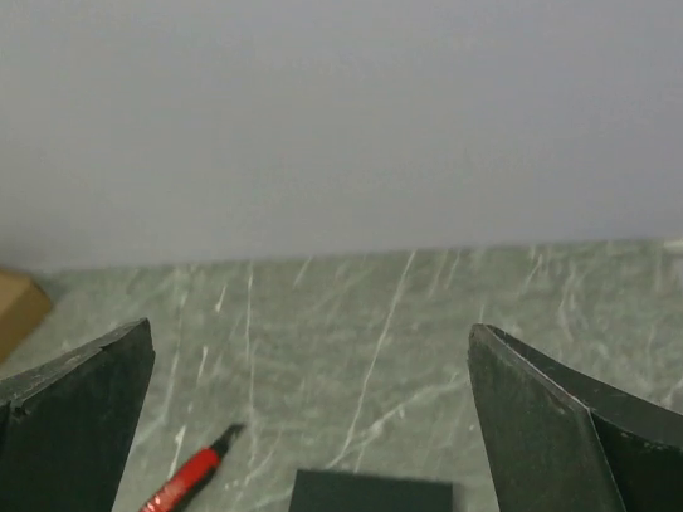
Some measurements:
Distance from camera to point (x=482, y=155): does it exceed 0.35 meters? Yes
